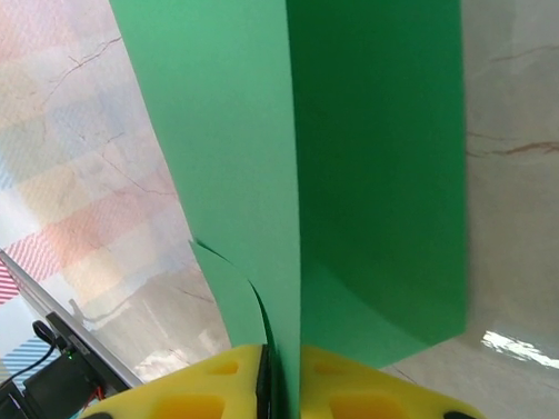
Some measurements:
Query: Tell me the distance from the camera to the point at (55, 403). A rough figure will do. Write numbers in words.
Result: Four hundred forty-four millimetres.
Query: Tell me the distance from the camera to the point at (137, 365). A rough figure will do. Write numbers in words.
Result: Three hundred thirty-seven millimetres.
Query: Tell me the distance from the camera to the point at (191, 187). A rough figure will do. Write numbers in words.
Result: One hundred thirty-one millimetres.
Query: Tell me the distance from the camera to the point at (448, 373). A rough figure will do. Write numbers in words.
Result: One hundred one millimetres.
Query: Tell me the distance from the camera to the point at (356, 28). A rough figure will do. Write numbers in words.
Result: Sixty-three millimetres.
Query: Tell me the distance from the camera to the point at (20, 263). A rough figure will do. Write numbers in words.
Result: Five hundred forty-two millimetres.
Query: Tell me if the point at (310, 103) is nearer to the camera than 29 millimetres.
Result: No.
